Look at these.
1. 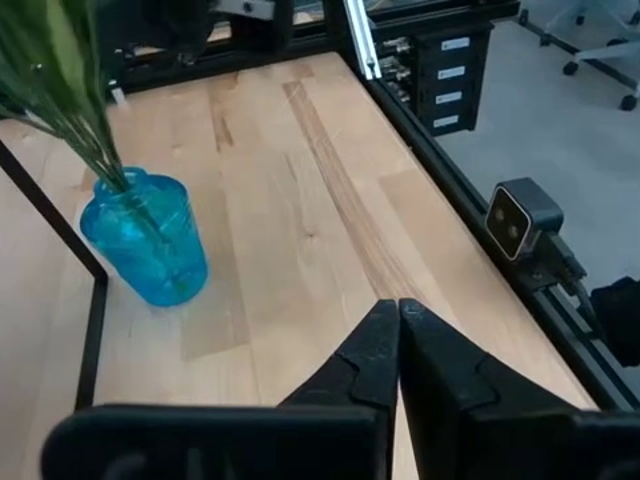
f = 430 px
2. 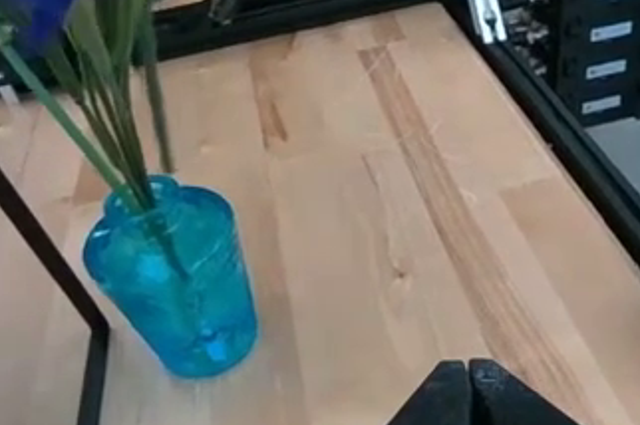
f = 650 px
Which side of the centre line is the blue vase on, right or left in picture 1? left
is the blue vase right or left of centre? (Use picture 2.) left
